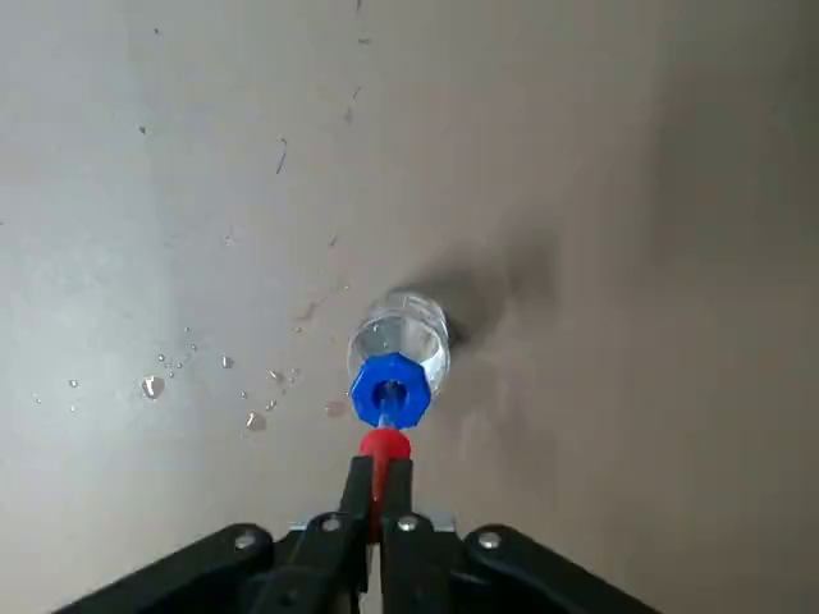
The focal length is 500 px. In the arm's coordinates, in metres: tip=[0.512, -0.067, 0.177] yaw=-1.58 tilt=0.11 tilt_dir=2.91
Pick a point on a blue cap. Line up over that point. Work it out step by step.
Blue cap: pixel (387, 390)
Going straight down, the gripper lands at: (396, 393)
Gap right in the image ≈ -0.004 m
Gap up in the image ≈ 0.000 m
Image right, in the arm's axes = (cos(yaw), sin(yaw)) = (cos(-1.58), sin(-1.58)) = (-0.009, -1.000)
Image up, in the arm's axes = (-sin(yaw), cos(yaw)) = (1.000, -0.009)
Move = gap right × image right + gap up × image up = -0.004 × (-0.009, -1.000) + 0.000 × (1.000, -0.009) = (0.000, 0.004) m
New position = tip + move = (0.512, -0.067) + (0.000, 0.004) = (0.512, -0.063) m
Distance to move = √(0.000² + 0.004²) = 0.004 m
Lined up before the move (within 0.02 m)? 0.004 < 0.02, so yes
